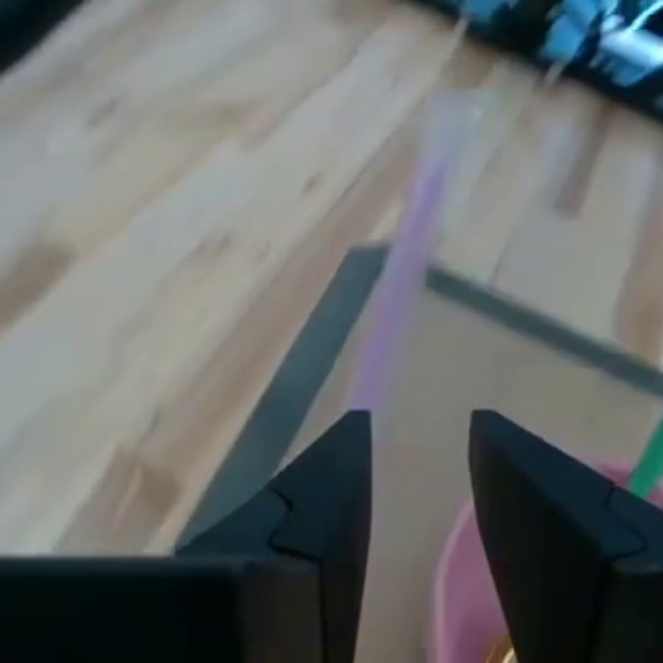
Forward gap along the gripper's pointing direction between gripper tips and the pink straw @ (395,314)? 11.1 in
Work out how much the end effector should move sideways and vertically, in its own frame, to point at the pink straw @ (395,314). 0.2 in right / 2.6 in down
